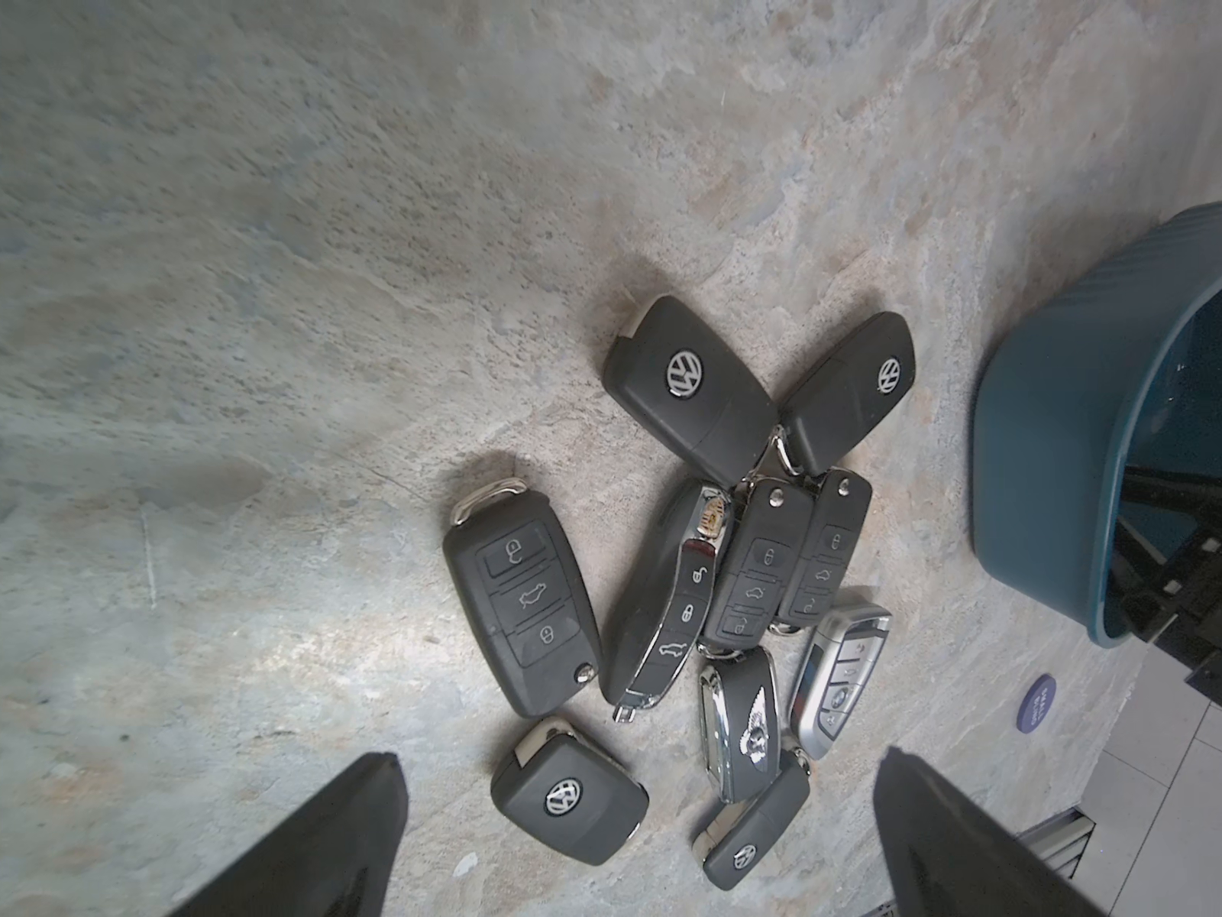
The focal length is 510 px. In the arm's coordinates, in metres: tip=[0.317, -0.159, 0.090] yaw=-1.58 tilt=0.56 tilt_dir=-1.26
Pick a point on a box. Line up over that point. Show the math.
Box: at (1038, 445)
Going straight down, the gripper lands at: (531, 613)
Gap right in the picture ≈ 0.223 m
Gap up in the picture ≈ 0.023 m
Picture right, in the arm's axes = (cos(yaw), sin(yaw)) = (cos(-1.58), sin(-1.58)) = (-0.009, -1.000)
Picture up, in the arm's axes = (-sin(yaw), cos(yaw)) = (1.000, -0.009)
Move = gap right × picture right + gap up × picture up = 0.223 × (-0.009, -1.000) + 0.023 × (1.000, -0.009) = (0.021, -0.223) m
New position = tip + move = (0.317, -0.159) + (0.021, -0.223) = (0.338, -0.382) m
Distance to move = √(0.021² + (-0.223)²) = 0.224 m
Lined up already (within 0.02 m)? 0.224 ≥ 0.02, so no
